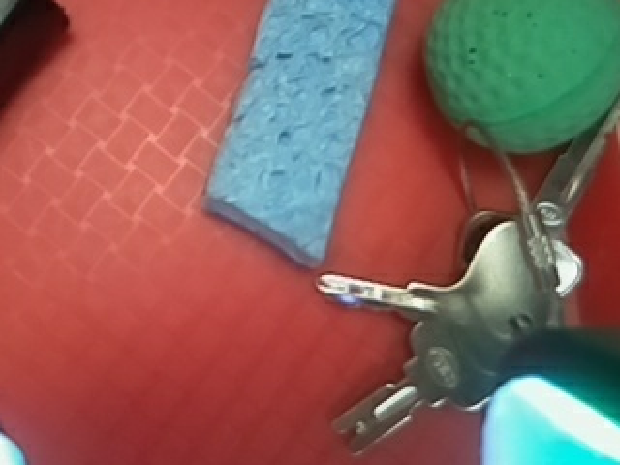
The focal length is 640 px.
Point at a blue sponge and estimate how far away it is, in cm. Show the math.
Location: (283, 157)
Endpoints: (250, 68), (367, 102)
Size in pixels = √((367 - 250)² + (102 - 68)²) = 122 px
Physical size ≈ 2.5 cm
Depth = focal length × physical size / size in pixels = 640 × 2.5 / 122 = 13.1 cm
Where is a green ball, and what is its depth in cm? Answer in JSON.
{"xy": [529, 39], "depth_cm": 11.5}
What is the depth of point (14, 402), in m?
0.138
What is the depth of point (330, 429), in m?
0.144
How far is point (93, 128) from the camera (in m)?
0.144
